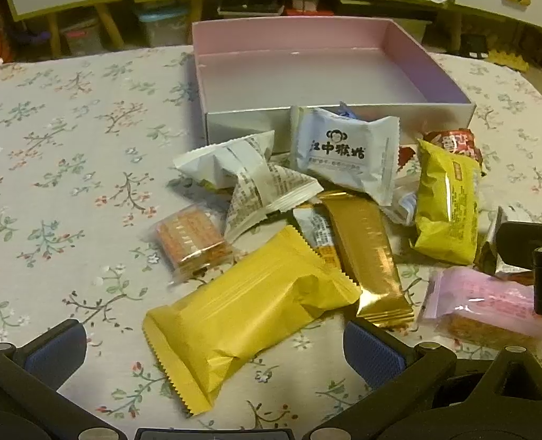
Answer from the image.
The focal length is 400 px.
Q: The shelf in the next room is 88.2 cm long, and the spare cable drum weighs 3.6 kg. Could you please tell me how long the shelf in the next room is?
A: The shelf in the next room is 88.2 cm long.
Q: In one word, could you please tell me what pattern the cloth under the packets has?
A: Floral
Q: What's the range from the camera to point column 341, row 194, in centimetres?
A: 28.0 cm
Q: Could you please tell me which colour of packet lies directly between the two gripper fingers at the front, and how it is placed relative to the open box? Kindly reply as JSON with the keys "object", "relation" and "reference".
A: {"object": "yellow packet", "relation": "in front of", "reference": "open box"}
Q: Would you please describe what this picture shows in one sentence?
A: Several wrapped packets in various colours lie in front of an empty, open box on a patterned cloth, with parts of a black gripper visible at the edges.
